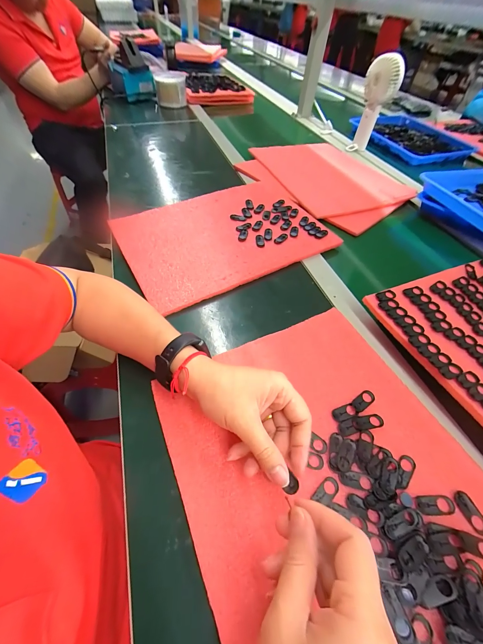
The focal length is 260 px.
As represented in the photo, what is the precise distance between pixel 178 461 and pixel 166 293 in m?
0.221

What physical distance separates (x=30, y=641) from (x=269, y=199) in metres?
0.600

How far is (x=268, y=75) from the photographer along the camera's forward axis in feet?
5.097

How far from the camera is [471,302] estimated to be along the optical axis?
1.178 ft

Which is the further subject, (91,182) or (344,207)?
(91,182)

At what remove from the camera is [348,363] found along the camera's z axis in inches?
12.33

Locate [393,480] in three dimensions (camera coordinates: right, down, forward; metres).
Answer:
(0.137, 0.143, 0.234)

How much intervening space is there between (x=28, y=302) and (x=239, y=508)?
0.260 metres

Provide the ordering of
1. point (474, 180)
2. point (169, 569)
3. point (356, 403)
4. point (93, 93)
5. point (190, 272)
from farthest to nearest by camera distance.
point (93, 93)
point (474, 180)
point (190, 272)
point (356, 403)
point (169, 569)

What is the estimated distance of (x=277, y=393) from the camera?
225 mm

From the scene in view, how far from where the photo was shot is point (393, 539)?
0.691ft

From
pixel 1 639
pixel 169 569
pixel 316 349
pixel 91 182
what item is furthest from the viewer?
pixel 91 182

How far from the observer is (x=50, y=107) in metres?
1.134

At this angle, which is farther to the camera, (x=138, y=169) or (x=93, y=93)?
(x=93, y=93)

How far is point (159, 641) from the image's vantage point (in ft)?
0.601

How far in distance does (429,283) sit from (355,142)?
64.3 centimetres

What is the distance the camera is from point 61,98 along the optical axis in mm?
1125

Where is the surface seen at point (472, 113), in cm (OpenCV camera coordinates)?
(87.5, -78.9, 98.0)

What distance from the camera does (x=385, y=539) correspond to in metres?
0.212

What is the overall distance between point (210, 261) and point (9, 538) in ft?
1.163

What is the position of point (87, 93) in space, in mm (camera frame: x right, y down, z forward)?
(-670, -993, 1126)

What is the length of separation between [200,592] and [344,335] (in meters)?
0.284

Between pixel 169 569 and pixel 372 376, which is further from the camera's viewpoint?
pixel 372 376
